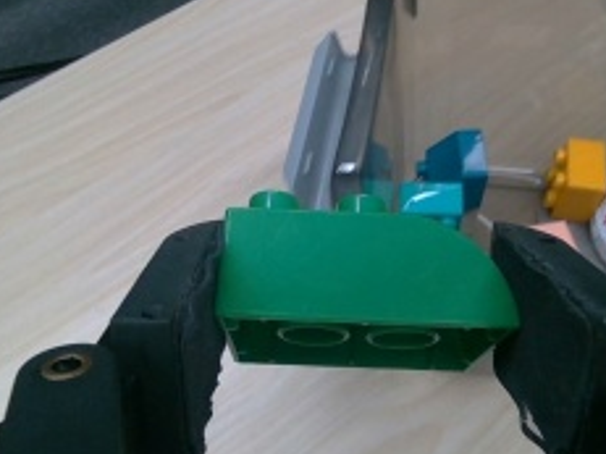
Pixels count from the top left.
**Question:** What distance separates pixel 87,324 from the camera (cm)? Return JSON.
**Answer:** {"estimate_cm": 31.2}

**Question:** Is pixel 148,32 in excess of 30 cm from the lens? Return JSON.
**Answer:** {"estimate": true}

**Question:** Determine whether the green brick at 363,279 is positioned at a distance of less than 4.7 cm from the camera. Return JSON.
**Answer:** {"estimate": false}

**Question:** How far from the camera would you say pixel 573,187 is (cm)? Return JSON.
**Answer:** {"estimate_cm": 28.8}

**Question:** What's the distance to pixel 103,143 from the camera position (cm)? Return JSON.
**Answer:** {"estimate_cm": 38.5}

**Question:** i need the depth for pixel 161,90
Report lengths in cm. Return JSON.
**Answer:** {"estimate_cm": 40.7}

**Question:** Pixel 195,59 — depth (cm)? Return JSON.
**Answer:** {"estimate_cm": 42.2}

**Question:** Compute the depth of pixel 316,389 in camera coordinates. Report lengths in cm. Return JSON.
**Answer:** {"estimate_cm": 27.9}

